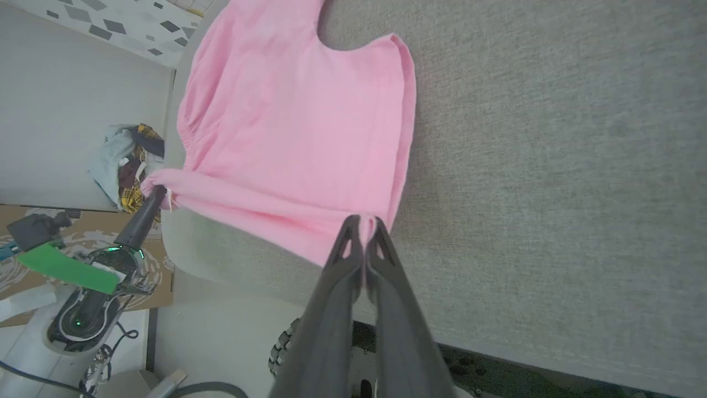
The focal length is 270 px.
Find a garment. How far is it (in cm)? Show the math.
Pixel: (295, 118)
Edges: (255, 234), (329, 49)
Size in pixels = √((329 - 255)² + (234 - 49)²) = 199 px
Physical size ≈ 14.7 cm
Depth = focal length · physical size / size in pixels = 270 · 14.7 / 199 = 19.9 cm
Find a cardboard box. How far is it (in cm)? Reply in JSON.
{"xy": [109, 224], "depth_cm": 130.7}
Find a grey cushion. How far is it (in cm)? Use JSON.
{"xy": [550, 228], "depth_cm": 11.6}
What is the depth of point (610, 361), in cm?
10.1
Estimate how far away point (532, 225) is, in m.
0.12
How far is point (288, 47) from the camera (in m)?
0.23
